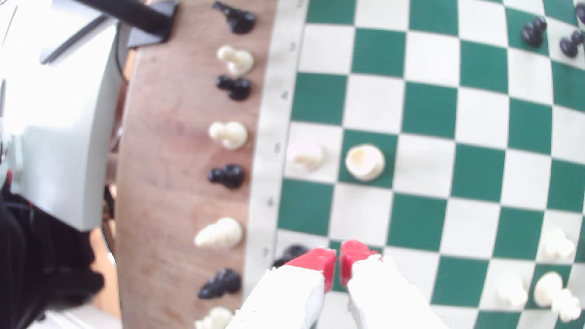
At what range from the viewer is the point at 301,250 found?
249 millimetres

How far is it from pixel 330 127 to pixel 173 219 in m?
0.145

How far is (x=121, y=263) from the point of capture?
30.4 cm

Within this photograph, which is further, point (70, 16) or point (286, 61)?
point (70, 16)

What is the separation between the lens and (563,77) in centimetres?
20.1

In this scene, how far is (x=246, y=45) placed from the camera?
26.8 centimetres

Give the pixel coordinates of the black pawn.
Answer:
[291,253]

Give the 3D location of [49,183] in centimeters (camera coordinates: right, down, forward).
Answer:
(-31.0, 1.4, 34.7)

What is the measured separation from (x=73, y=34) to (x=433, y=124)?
39.4 cm

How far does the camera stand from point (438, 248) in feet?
0.751

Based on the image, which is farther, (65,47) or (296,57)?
(65,47)

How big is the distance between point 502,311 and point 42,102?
21.06 inches

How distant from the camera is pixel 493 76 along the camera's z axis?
21.8 cm

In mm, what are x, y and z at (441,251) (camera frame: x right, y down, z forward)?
(88, 52, 228)

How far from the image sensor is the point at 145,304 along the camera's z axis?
29.7 centimetres

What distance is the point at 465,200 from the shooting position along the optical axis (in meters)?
0.224

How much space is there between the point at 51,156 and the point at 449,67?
419 mm
